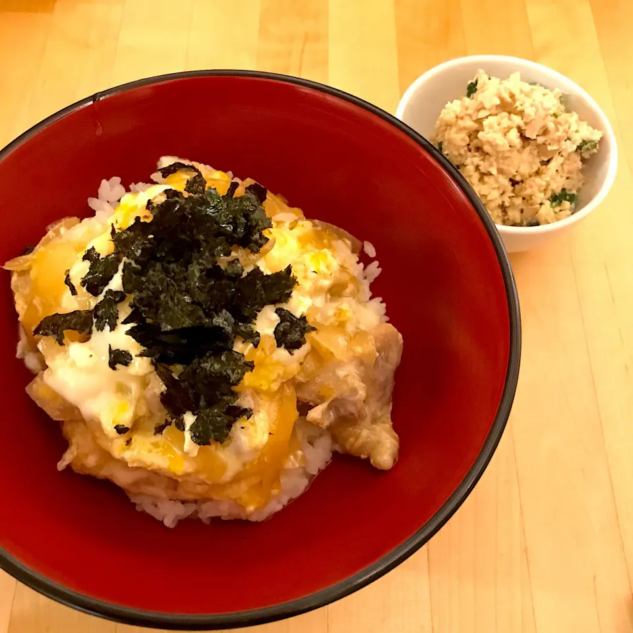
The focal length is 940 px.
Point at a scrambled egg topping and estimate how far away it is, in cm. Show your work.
Location: (139, 382)
Edges: (41, 369), (379, 322)
Span in the image = √((379 − 41)² + (369 − 322)²) = 341 px
Actual span ≈ 11.6 cm
Distance from the camera = focal length × actual span / span in the image = 940 × 11.6 / 341 = 32.0 cm
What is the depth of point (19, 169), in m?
0.334
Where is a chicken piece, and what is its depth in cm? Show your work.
Location: (359, 399)
Edges: (353, 453), (372, 330)
Span in the image = √((372 − 353)² + (453 − 330)²) = 124 px
Actual span ≈ 4.4 cm
Distance from the camera = focal length × actual span / span in the image = 940 × 4.4 / 124 = 33.4 cm
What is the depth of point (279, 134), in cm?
36.5
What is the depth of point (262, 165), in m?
0.379
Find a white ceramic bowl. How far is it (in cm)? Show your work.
Location: (502, 66)
Edges: (431, 68), (605, 193)
Span in the image = √((605 − 431)² + (193 − 68)²) = 214 px
Actual span ≈ 9.4 cm
Distance from the camera = focal length × actual span / span in the image = 940 × 9.4 / 214 = 41.3 cm
